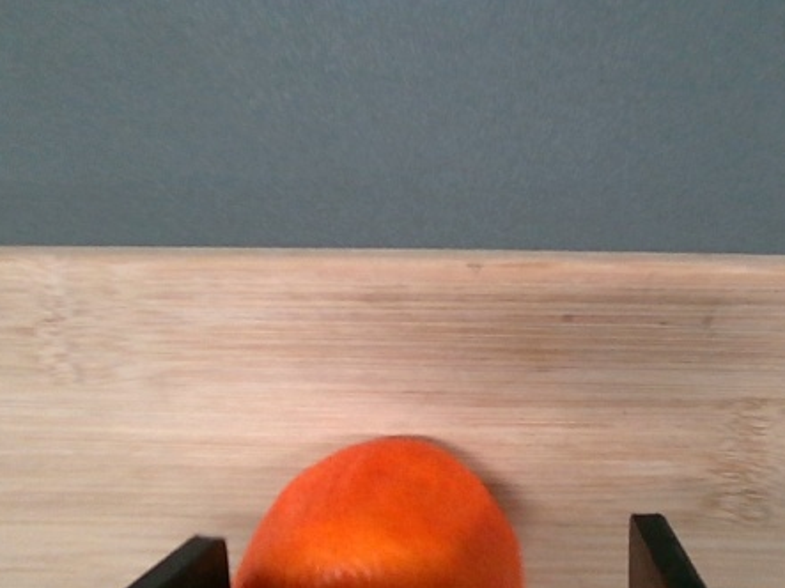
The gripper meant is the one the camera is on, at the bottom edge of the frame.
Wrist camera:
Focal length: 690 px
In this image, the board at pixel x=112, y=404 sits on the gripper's left.
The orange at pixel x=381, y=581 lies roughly 2.8 cm from the fingertips.
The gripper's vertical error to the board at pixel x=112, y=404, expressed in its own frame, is 3.3 cm up.
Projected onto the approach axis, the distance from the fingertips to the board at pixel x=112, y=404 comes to 2.1 cm.
